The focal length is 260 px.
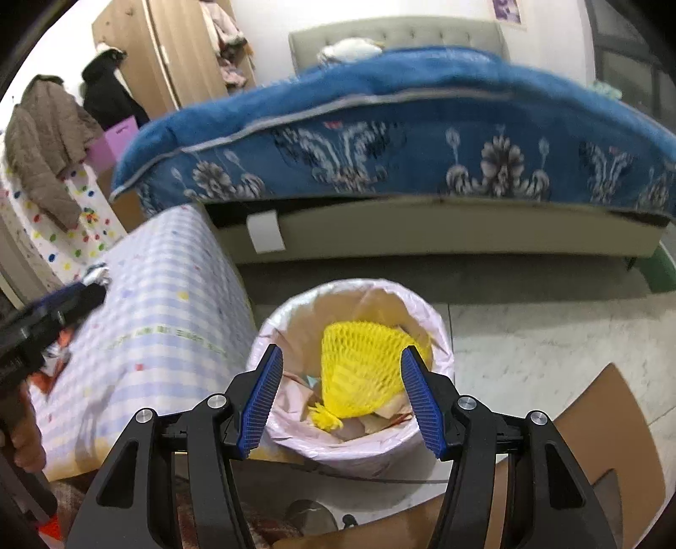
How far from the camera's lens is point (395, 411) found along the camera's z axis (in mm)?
361

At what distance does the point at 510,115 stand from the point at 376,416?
1.797 ft

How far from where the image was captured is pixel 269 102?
36.8 centimetres

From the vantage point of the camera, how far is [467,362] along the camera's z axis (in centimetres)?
54.8

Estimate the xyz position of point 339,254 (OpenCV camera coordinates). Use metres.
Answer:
(-0.005, -0.084, 0.653)

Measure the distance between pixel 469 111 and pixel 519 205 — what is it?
0.828 feet

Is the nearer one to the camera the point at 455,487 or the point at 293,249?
the point at 455,487

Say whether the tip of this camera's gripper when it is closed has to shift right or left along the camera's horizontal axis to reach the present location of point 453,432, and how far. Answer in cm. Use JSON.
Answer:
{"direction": "right", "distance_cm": 3.2}

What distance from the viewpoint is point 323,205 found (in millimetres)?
552

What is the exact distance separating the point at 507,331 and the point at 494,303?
0.311 ft

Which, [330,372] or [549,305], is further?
[549,305]

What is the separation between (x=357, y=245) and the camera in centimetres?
62.5

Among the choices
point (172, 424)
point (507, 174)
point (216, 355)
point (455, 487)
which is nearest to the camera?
point (455, 487)

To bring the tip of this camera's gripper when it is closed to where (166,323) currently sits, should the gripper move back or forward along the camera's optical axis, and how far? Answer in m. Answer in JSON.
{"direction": "forward", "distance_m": 0.113}

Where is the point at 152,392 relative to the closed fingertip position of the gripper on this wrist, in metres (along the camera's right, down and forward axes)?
(-0.170, 0.058, 0.045)

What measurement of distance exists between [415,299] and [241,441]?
327 millimetres

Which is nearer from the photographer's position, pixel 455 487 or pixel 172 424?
pixel 455 487

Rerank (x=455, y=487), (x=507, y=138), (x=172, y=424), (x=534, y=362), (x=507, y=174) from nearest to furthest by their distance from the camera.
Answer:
(x=455, y=487) < (x=172, y=424) < (x=507, y=138) < (x=507, y=174) < (x=534, y=362)

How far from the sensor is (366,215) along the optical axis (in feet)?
1.82

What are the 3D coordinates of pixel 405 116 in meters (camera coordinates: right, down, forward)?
(0.105, -0.279, 0.352)

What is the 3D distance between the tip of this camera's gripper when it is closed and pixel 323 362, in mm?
281

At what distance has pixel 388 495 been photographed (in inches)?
15.37

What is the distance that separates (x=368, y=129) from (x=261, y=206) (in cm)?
30.7

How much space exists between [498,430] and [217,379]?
273 mm

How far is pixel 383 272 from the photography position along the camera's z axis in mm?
787

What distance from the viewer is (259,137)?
40.7cm

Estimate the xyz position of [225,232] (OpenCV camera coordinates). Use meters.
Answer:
(-0.305, -0.146, 0.627)
